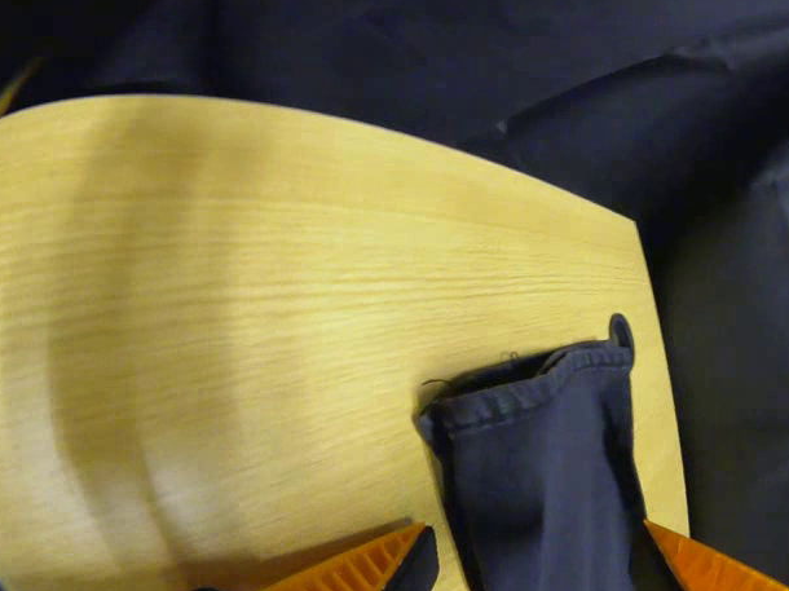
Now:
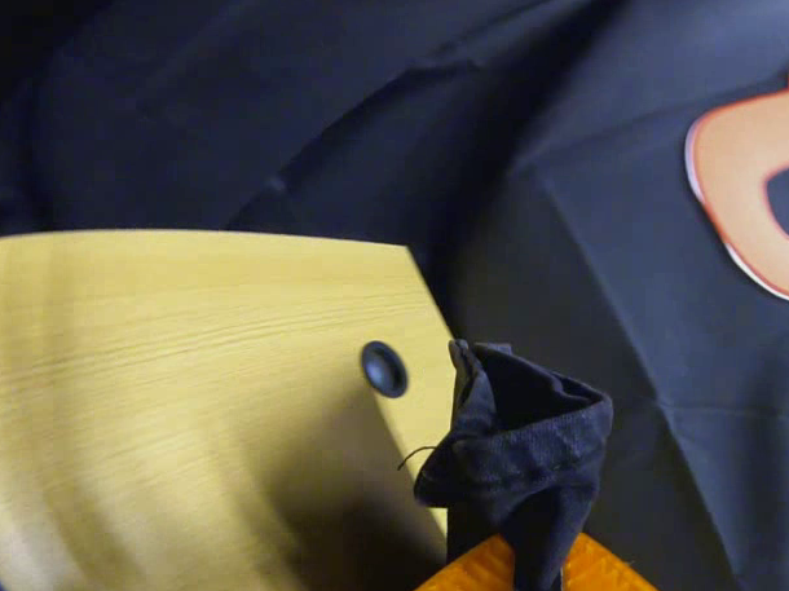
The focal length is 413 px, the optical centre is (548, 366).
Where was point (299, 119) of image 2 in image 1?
[540, 69]
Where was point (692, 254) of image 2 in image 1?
out of view
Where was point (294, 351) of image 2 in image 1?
[559, 318]
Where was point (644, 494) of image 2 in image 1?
[770, 510]
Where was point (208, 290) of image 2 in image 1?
[496, 238]
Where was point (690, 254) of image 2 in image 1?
out of view
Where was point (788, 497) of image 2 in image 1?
out of view
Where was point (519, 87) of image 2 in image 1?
[773, 101]
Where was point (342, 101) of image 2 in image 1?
[590, 62]
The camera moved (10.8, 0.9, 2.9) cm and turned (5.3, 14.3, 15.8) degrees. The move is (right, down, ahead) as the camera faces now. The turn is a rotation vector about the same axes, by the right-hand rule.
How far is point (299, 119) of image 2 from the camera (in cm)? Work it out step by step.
In image 1: (540, 69)
Lens distortion: too large to triangulate
Depth ≈ 38.2 cm
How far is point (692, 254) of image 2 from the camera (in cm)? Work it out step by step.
In image 1: out of view, so can't triangulate
Depth ≈ 40.8 cm
